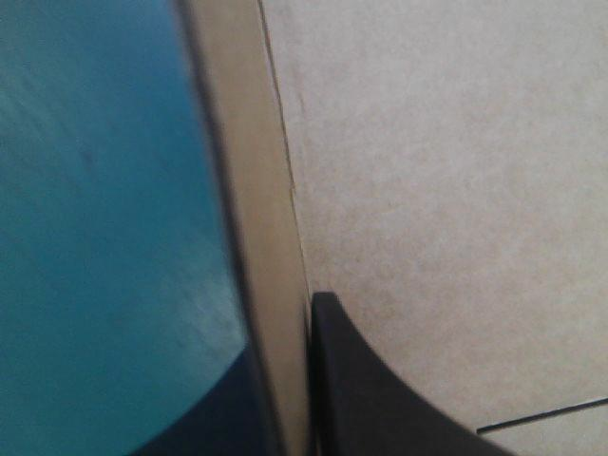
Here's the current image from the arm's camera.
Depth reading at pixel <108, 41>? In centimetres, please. Around 19.7 cm
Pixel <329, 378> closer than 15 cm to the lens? Yes
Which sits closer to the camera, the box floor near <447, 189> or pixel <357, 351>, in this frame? Pixel <357, 351>
